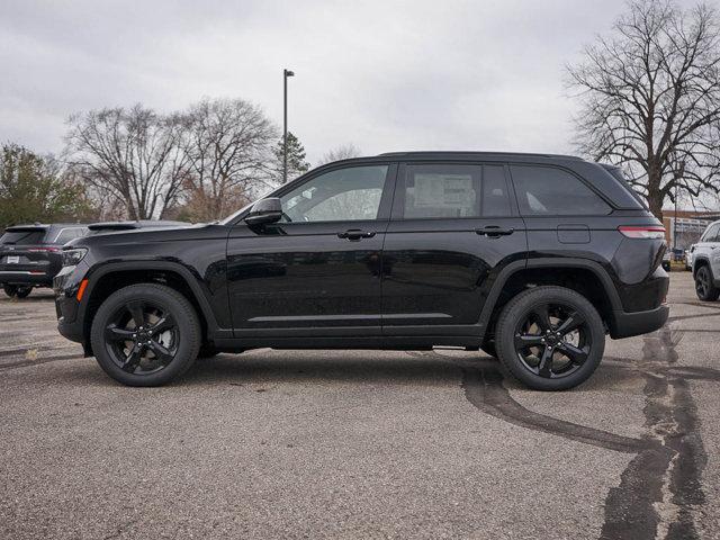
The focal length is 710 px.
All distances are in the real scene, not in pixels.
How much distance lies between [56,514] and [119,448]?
0.91 meters

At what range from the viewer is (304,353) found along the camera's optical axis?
7.15m

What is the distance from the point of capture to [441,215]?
5.37 metres

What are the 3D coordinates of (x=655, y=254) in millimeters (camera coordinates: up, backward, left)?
(114, -5324, -2215)

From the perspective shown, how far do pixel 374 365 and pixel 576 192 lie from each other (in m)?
2.37

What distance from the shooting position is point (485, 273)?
525 cm

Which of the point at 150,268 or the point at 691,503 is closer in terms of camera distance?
the point at 691,503

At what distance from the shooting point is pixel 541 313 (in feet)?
17.3

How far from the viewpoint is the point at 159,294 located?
5.38 m

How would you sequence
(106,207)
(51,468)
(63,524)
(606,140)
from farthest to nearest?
(106,207) > (606,140) > (51,468) > (63,524)

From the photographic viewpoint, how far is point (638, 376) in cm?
589

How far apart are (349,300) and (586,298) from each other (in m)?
1.85

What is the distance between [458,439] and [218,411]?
63.8 inches

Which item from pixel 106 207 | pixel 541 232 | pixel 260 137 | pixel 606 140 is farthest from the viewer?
pixel 106 207

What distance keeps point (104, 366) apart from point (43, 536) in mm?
2854

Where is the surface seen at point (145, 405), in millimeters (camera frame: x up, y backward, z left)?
(-920, -4820, 1455)

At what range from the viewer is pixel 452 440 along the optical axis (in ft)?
13.0

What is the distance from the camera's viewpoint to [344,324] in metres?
5.32

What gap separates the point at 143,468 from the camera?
3.47 meters

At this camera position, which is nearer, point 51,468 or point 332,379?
point 51,468

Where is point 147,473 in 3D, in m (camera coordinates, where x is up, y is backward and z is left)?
(-0.97, -3.40, 1.02)

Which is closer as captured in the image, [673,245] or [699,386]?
[699,386]

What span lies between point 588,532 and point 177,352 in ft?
11.5
